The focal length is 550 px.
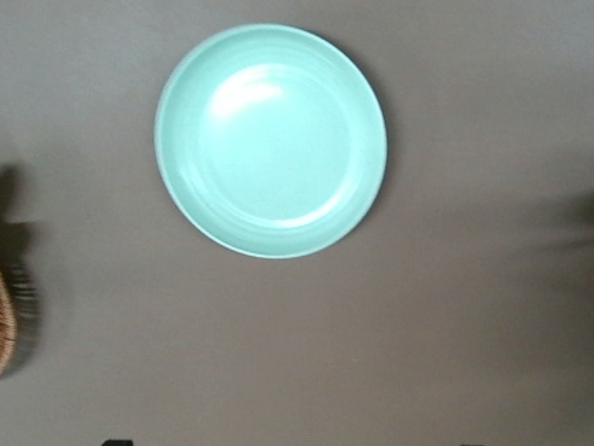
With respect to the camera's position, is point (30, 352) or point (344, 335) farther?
point (30, 352)

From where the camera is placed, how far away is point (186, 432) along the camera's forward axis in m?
0.608

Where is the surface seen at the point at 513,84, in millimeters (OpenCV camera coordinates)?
(183, -117, 464)

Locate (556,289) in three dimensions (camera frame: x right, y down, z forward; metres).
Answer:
(0.247, 0.063, 0.505)

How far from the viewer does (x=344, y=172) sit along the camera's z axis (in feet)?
1.629

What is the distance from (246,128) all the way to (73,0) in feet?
0.591

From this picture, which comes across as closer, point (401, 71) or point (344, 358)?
point (401, 71)

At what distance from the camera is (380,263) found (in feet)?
1.712

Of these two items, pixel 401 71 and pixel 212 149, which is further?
pixel 212 149

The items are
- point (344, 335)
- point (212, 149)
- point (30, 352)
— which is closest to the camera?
point (212, 149)

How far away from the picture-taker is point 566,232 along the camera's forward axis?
49.0 centimetres

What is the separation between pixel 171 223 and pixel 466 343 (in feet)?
1.026

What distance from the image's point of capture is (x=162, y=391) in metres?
0.597

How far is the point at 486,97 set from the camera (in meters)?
0.469

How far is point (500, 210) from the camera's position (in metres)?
0.493

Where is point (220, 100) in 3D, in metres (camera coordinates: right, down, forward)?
(-0.066, -0.107, 0.497)

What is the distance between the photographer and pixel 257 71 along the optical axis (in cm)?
48.7

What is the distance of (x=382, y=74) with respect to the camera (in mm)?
476

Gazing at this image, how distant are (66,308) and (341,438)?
0.324 meters

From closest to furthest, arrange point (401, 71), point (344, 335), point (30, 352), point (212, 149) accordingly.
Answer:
point (401, 71) < point (212, 149) < point (344, 335) < point (30, 352)

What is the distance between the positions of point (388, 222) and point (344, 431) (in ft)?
0.785

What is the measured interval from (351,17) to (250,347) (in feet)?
1.077

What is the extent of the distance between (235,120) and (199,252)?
13.4 cm
